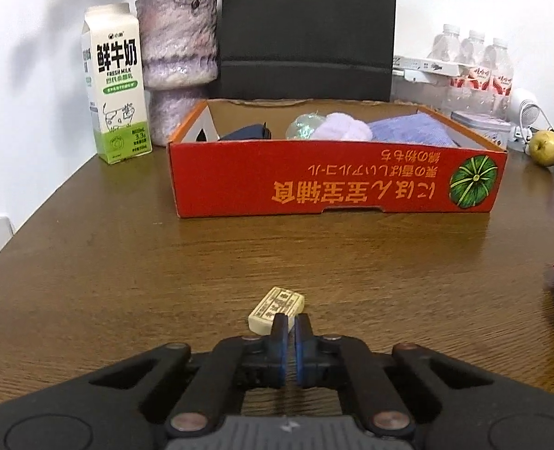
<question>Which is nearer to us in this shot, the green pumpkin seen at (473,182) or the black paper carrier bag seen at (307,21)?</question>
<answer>The green pumpkin</answer>
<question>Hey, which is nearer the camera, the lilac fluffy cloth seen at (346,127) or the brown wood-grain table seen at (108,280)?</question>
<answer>The brown wood-grain table</answer>
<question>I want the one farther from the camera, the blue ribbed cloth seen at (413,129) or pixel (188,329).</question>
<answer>The blue ribbed cloth seen at (413,129)</answer>
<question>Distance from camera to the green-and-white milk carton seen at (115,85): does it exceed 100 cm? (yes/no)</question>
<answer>No</answer>
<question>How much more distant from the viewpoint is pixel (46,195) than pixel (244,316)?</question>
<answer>43.7 cm</answer>
